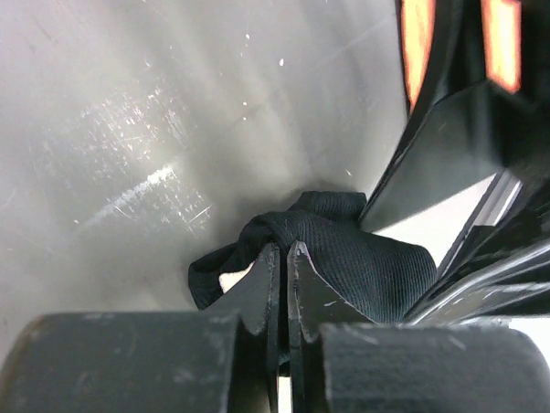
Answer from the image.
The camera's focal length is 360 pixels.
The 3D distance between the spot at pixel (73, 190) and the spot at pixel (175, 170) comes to 0.04 m.
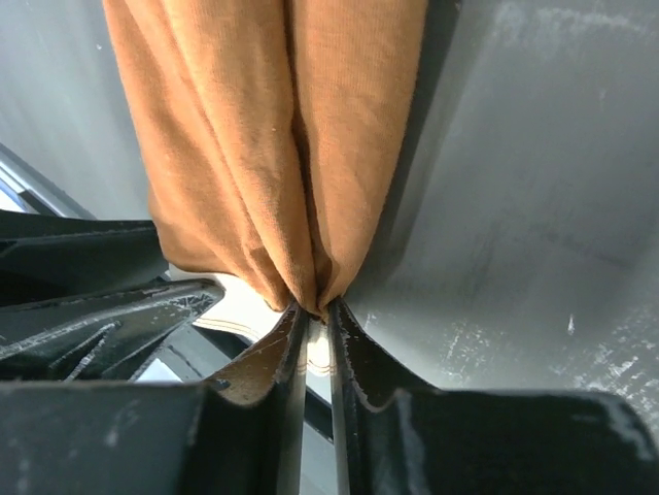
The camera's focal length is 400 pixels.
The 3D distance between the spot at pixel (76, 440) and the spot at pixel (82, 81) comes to 0.22 m.
